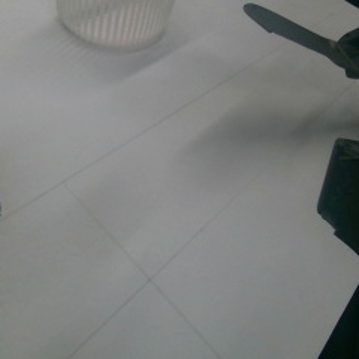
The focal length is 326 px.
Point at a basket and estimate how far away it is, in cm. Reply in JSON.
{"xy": [115, 16], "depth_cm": 29.6}
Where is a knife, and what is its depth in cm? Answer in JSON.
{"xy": [299, 33], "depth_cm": 25.5}
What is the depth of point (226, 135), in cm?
29.9
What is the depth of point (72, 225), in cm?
22.1
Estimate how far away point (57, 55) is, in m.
0.31
